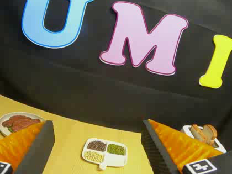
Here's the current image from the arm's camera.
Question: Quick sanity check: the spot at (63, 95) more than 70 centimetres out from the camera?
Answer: yes

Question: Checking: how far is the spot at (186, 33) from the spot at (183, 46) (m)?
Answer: about 0.073 metres

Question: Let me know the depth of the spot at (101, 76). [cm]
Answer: about 86.0 centimetres

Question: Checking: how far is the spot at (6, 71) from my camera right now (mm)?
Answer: about 845 millimetres

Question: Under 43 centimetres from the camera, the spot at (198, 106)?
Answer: no

